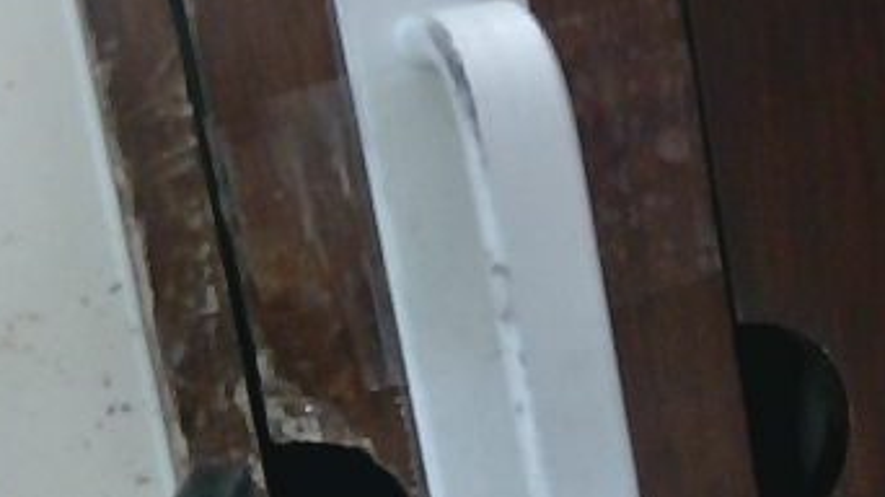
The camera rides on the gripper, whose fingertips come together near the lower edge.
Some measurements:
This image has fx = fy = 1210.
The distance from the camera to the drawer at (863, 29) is 21.0 cm.
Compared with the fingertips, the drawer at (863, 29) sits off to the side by 5.1 cm right.
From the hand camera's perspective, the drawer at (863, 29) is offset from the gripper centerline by 5.3 cm up.
